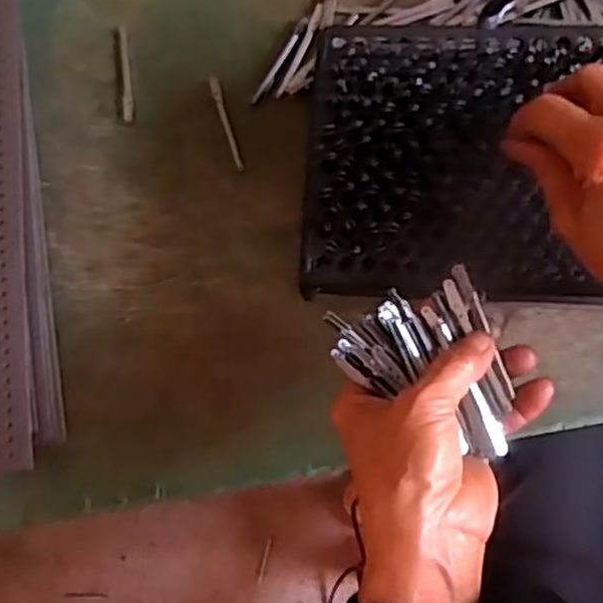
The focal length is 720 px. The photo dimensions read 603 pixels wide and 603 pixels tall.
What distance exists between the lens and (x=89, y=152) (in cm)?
49.1

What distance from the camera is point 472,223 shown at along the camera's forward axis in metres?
0.37

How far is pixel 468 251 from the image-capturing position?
0.37 m

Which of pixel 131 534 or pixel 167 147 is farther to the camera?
pixel 131 534

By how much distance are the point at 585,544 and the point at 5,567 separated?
0.85 meters

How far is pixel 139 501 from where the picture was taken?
442 mm

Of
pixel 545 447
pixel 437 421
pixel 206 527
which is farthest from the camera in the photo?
pixel 206 527

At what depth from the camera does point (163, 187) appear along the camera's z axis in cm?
47.5

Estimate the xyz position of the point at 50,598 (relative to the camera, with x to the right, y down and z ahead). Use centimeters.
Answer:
(-35.4, 42.0, 102.1)

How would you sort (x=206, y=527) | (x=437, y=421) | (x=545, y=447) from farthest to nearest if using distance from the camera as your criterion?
1. (x=206, y=527)
2. (x=545, y=447)
3. (x=437, y=421)

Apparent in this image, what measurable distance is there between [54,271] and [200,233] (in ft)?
0.33

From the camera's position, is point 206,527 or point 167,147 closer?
point 167,147

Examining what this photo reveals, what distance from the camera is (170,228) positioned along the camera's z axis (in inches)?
18.51

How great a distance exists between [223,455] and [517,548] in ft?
0.59

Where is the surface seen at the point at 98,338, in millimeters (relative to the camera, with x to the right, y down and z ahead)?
(-129, 24, 464)

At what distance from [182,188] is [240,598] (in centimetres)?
71.9

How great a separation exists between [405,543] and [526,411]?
0.09 meters

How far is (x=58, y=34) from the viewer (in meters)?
0.50

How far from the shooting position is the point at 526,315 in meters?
0.42

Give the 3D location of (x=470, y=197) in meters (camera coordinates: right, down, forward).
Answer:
(0.085, -0.053, 0.364)

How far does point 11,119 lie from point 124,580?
0.76 m

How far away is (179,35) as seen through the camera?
19.34 inches
